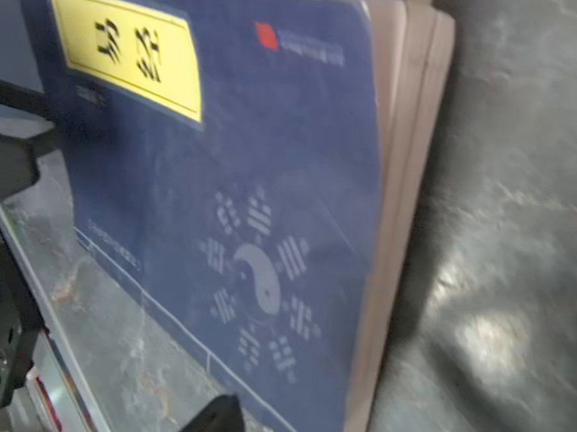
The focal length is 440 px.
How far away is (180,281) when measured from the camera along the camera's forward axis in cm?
18.7

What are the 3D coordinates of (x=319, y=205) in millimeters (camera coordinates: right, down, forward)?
(9, -3, 118)

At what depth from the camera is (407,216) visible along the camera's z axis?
10.8 cm

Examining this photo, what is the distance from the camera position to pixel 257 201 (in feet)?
0.457

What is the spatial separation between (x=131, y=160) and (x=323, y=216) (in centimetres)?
10.5

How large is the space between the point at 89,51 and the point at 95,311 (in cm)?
13.0

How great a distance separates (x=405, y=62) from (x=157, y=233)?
13.1cm

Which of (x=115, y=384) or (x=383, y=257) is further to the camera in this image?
(x=115, y=384)

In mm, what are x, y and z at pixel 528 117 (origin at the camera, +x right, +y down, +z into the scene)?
(57, -22, 94)

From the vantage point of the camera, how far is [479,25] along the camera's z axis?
0.102 m

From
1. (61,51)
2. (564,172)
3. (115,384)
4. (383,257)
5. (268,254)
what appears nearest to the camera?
(564,172)

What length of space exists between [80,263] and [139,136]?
0.122m

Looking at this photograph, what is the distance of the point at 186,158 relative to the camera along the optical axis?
0.164 metres

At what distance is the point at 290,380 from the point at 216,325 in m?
0.040

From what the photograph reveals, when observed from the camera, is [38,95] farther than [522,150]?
Yes

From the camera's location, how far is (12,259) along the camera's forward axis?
1.153 feet

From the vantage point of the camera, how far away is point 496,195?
0.101m

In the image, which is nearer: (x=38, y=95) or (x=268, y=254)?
(x=268, y=254)

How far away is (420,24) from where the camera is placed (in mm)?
88

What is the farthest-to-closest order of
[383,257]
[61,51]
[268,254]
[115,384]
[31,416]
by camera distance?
[31,416], [115,384], [61,51], [268,254], [383,257]

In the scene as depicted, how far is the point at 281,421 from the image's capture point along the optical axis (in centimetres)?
15.2

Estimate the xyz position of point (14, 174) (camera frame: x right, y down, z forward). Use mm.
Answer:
(-89, -15, 185)
